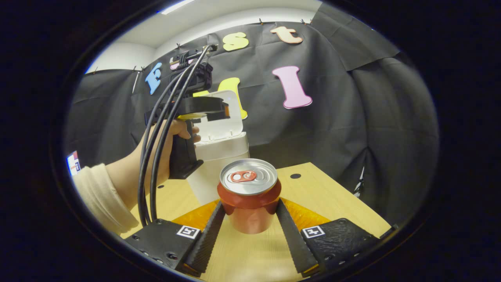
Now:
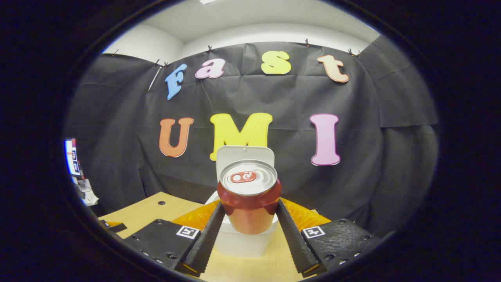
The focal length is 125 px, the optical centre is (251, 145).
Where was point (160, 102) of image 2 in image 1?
[145, 98]
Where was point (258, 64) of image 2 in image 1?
[221, 46]
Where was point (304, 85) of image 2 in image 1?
[263, 51]
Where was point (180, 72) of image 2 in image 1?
[157, 69]
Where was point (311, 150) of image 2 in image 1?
[281, 96]
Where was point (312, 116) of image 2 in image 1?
[273, 70]
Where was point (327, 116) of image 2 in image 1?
[287, 67]
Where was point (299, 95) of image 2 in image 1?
[259, 59]
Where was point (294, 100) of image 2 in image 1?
[255, 64]
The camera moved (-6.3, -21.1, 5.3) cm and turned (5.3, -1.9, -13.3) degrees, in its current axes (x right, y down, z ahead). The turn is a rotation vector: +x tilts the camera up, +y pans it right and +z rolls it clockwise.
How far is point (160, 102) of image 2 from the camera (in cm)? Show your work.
In image 1: (145, 98)
Lens distortion: too large to triangulate
Depth ~ 74.1 cm
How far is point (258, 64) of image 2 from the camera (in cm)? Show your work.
In image 1: (221, 46)
Lens distortion: too large to triangulate
Depth ~ 64.9 cm
